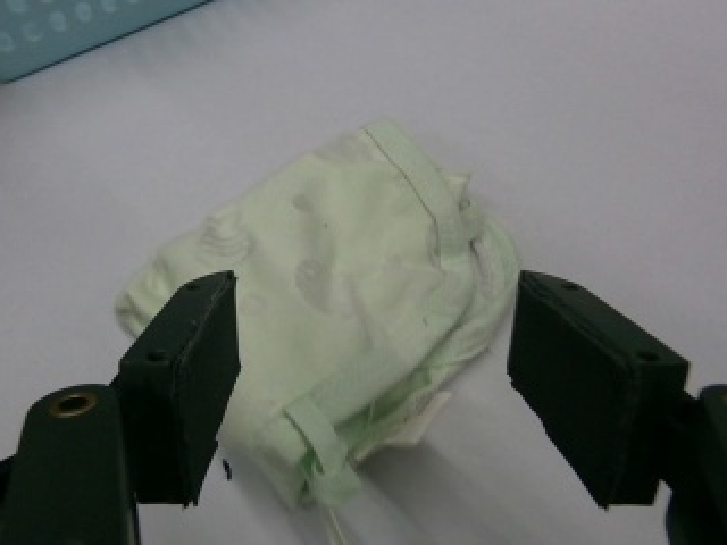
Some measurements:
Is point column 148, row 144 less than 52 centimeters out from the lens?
Yep
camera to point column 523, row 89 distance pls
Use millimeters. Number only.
258
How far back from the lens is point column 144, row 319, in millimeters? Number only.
170
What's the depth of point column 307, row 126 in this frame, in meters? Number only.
0.24
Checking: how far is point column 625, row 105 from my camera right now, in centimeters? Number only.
25
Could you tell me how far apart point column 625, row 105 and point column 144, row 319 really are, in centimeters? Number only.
24
